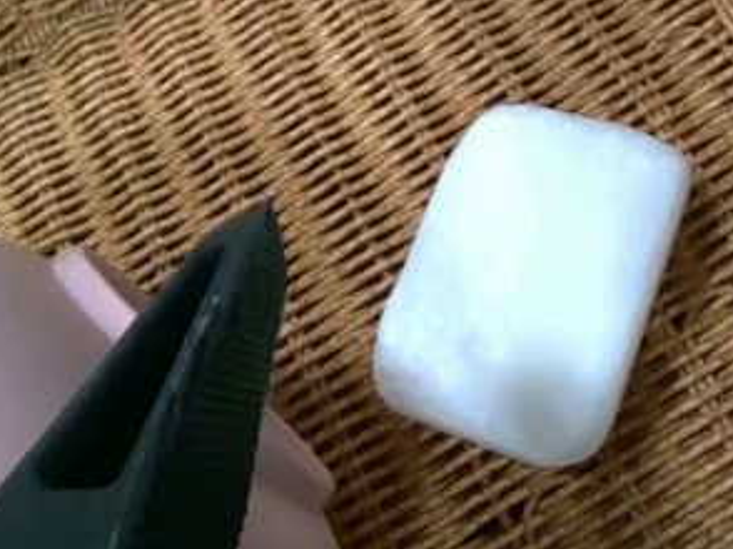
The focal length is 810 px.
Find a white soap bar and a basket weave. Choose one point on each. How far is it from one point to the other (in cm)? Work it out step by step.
White soap bar: at (534, 265), depth ≈ 18.5 cm
Basket weave: at (150, 21), depth ≈ 26.7 cm
Offset in the image plane ≈ 14.7 cm
Depth offset = 26.7 − 18.5 = 8.2 cm
Total distance = √(offset in the image plane² + depth offset²) = √(14.7² + 8.2²) = 16.8 cm
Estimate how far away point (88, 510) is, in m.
0.074
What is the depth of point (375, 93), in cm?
24.7
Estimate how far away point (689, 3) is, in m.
0.238
